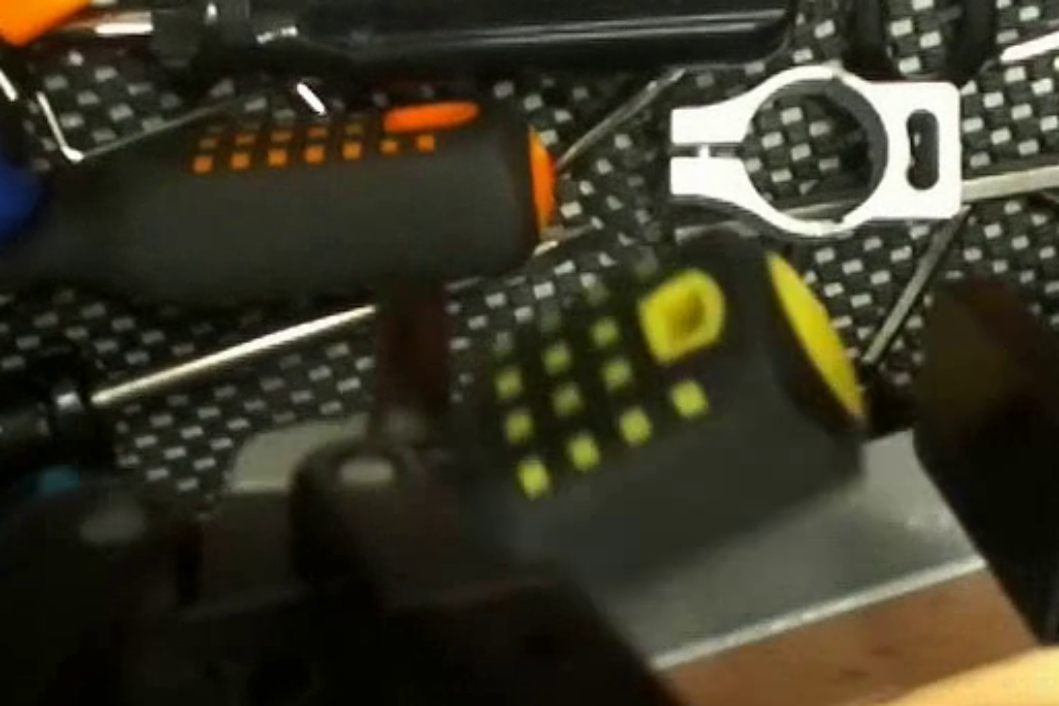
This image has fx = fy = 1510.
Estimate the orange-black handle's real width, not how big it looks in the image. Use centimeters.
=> 3.3
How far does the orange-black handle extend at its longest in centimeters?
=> 10.0
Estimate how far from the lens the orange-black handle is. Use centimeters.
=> 27.3
